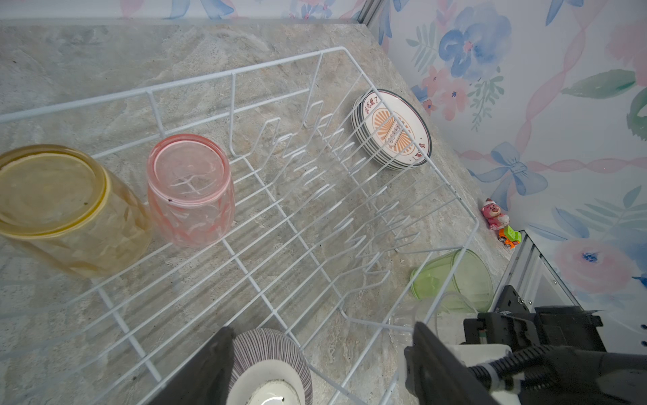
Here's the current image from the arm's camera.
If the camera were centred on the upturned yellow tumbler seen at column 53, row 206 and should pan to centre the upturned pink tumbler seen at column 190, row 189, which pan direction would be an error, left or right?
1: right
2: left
2
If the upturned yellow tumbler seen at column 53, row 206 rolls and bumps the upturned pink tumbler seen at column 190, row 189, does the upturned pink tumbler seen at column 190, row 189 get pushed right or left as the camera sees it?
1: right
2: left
1
